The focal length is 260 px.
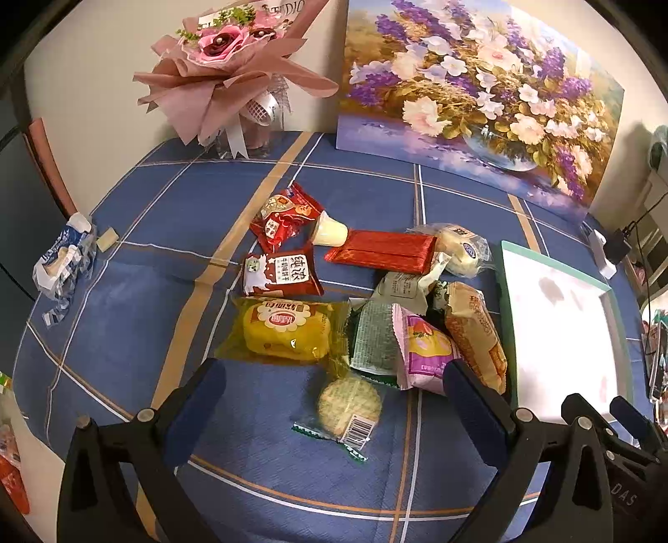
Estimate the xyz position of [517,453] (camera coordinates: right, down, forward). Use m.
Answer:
(0.050, 0.045, 0.044)

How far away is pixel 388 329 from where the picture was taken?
0.702 feet

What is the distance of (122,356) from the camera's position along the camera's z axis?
206 mm

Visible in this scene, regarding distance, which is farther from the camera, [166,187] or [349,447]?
[166,187]

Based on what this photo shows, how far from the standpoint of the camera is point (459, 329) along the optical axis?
0.598 ft

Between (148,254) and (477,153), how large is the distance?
1.859 ft

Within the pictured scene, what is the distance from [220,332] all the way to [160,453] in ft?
0.64

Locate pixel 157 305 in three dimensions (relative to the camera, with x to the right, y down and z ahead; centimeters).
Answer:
(-20.1, 2.2, 24.4)

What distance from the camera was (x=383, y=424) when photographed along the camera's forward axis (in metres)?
0.19

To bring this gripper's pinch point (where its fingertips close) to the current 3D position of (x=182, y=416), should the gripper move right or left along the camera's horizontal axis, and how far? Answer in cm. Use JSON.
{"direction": "left", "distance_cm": 4.9}

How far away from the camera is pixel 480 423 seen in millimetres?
69

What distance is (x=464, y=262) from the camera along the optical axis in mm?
233

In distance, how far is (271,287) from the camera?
9.47 inches

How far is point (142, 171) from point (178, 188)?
18.8 cm

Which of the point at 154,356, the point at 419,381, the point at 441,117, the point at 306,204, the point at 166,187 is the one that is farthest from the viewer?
the point at 166,187

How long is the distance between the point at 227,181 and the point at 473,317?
0.40 metres

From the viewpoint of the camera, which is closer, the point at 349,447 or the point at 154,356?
the point at 349,447

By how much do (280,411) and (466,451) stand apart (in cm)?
17.1

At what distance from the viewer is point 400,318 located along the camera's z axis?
188 millimetres

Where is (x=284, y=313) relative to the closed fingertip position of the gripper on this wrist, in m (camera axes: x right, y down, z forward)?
(-0.037, -0.014, 0.064)

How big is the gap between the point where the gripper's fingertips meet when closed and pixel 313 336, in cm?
6.5

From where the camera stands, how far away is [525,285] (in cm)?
27.4

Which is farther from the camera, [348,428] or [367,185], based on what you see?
[367,185]

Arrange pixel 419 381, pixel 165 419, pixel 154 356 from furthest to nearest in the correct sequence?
pixel 154 356, pixel 419 381, pixel 165 419

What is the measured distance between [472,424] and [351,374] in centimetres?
13.0

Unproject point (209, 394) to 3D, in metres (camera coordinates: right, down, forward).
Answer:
(-0.048, 0.042, 0.086)

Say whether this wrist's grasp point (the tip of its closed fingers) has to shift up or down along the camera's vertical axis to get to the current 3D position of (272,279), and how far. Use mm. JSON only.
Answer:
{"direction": "up", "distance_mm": 42}
